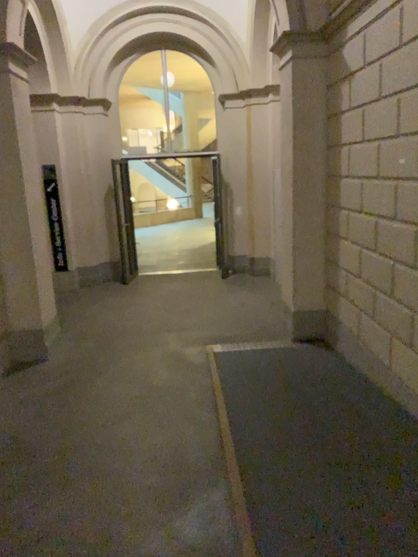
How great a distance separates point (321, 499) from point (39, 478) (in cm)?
180

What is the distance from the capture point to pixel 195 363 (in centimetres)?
491

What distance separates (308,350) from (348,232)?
133 cm

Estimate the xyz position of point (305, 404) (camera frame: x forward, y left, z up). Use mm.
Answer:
(3563, -711, -923)

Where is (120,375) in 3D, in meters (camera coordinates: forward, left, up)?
(4.67, 0.85, -0.93)

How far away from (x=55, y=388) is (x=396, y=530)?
316 centimetres

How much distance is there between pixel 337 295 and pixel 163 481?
108 inches

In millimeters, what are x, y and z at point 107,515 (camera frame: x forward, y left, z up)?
(2765, 578, -1345)

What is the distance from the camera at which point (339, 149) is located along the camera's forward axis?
448 cm

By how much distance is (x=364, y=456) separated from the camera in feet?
9.12

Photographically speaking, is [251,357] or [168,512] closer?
[168,512]

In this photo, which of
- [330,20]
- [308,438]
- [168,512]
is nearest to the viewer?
[168,512]

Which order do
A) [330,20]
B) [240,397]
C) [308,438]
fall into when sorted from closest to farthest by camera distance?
1. [308,438]
2. [240,397]
3. [330,20]

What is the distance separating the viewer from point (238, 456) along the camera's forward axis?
285cm

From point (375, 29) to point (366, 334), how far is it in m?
2.31

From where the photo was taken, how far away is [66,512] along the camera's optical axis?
2796 mm

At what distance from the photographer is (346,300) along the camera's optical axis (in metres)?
4.59

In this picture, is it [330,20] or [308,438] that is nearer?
[308,438]

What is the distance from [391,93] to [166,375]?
305cm

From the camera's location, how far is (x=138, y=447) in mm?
3413

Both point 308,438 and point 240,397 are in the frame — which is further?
point 240,397

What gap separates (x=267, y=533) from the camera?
7.14 feet

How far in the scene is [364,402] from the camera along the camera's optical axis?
355cm
